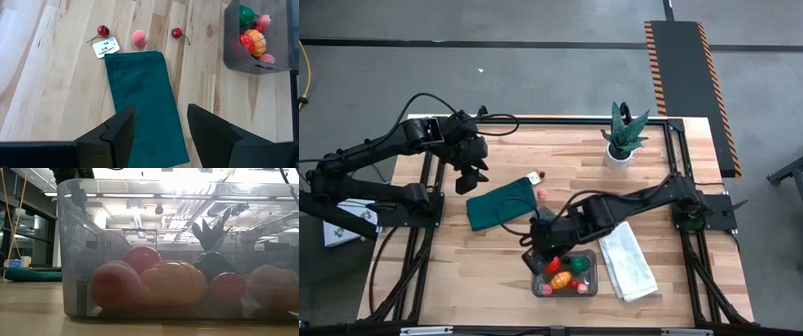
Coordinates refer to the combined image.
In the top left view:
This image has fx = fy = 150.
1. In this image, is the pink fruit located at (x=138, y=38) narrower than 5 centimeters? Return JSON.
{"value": true}
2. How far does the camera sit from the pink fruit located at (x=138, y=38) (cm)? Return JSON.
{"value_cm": 31.4}
